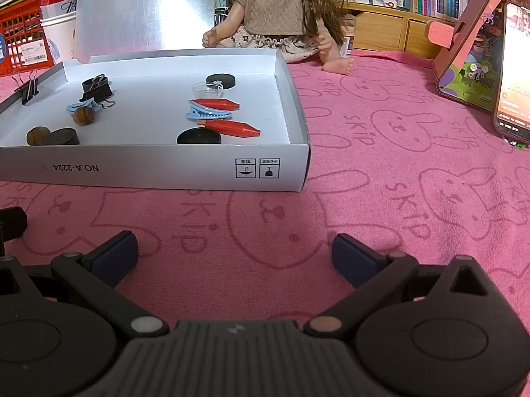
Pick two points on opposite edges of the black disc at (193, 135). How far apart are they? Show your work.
Physical size ≈ 3.3 cm
Endpoints: (178, 135), (220, 135)
Size in the image = 220 - 178 = 42 px
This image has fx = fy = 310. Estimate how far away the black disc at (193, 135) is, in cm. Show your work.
Distance = focal length · physical size / size in the image = 310 · 3.3 / 42 = 24.4 cm
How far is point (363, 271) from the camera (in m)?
0.102
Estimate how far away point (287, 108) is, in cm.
26.5
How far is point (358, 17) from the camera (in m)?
0.455
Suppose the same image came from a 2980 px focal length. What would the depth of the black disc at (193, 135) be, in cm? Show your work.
Distance = focal length · physical size / size in the image = 2980 · 3.3 / 42 = 234.1 cm
